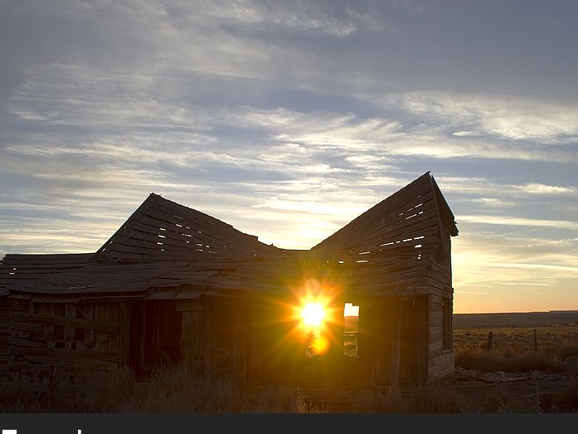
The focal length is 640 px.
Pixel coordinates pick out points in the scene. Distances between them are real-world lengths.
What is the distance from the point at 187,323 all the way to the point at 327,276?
4.52m

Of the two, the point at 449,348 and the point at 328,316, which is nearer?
the point at 328,316

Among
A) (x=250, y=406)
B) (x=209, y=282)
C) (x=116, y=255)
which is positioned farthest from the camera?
(x=116, y=255)

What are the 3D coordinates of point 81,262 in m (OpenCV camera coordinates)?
(-6.46, 1.43, 19.68)

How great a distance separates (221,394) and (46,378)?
7389mm

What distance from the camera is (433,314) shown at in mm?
18641

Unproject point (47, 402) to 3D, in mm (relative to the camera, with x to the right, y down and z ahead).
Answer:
(-4435, 3403, 11606)

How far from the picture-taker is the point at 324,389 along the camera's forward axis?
15841 mm

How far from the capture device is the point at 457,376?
2074 centimetres

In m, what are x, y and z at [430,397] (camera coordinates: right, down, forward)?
(2.49, 3.18, 11.41)

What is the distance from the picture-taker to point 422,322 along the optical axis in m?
17.5

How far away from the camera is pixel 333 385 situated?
16.7 metres

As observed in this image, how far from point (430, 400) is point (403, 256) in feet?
24.2

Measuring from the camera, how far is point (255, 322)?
55.0 ft

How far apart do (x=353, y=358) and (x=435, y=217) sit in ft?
15.8

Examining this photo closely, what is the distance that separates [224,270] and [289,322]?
231cm

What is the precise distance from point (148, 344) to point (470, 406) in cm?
866

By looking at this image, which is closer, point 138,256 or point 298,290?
point 298,290

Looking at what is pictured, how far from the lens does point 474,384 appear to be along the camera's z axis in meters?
18.4

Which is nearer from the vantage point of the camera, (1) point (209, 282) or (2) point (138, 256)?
(1) point (209, 282)

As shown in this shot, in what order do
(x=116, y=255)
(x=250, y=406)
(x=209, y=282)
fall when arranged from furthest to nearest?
(x=116, y=255), (x=209, y=282), (x=250, y=406)

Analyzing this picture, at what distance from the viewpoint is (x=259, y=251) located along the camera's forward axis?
2144 cm
